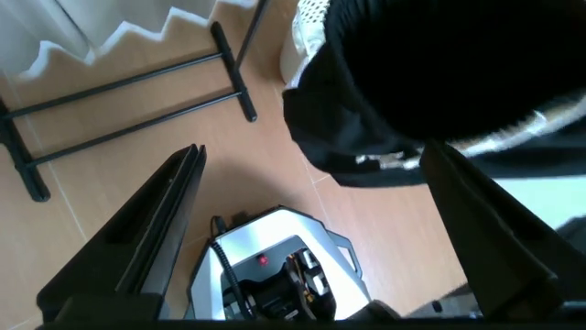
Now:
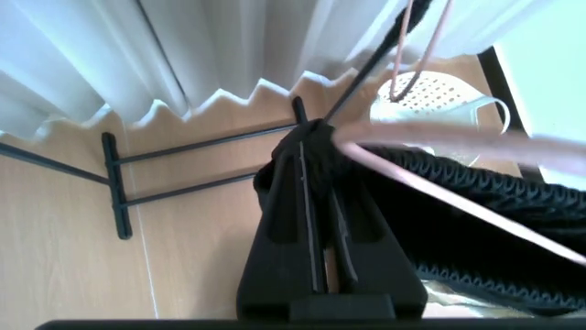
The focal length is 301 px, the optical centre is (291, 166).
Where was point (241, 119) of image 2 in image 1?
[155, 53]
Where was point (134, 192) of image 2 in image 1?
[40, 148]
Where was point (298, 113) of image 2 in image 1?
[219, 41]
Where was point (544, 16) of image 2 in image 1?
out of view
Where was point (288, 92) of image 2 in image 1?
[206, 20]
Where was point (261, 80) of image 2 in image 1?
[172, 9]
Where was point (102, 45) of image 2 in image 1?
out of view
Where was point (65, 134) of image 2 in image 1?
out of view
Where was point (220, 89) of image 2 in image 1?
[124, 22]
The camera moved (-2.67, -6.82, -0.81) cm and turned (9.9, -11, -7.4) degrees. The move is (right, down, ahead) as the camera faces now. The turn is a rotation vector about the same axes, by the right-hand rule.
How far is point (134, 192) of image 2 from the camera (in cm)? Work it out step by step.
In image 1: (40, 148)
Lens distortion: small
Without the rotation = (40, 148) rotated by (-9.9, 11, 7.4) degrees = (127, 174)
Disparity in y = 174 - 192 = -18 px
Pixels from centre = 174 - 166 = 8 px
Depth = (focal length * move down - pixels from centre * move ahead) / disparity = (301 * (-6.82) - 8 * (-0.81)) / (-18) = (-2052.82 - (-6.48)) / (-18) = -2046.34 / (-18) = 113.7 cm
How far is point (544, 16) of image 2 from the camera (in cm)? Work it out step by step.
In image 1: out of view, so can't triangulate
Depth ≈ 119.7 cm
